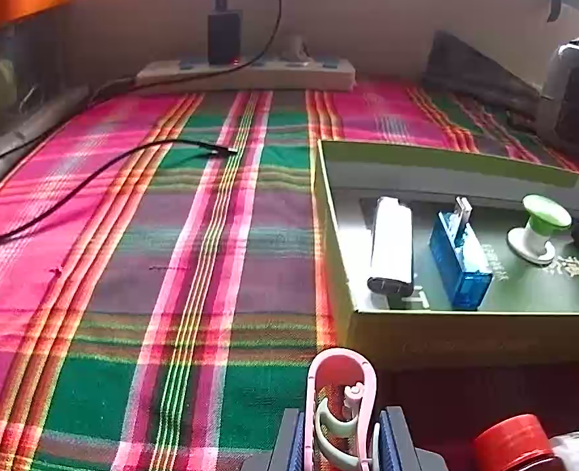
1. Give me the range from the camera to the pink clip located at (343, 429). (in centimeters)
10.7cm.
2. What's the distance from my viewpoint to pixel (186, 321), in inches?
6.9in.
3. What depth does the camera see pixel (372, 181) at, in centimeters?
26.3cm.
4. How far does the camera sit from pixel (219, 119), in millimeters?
372mm.
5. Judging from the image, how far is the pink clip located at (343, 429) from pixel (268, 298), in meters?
0.088m.
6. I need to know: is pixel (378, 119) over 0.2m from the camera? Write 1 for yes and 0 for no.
1
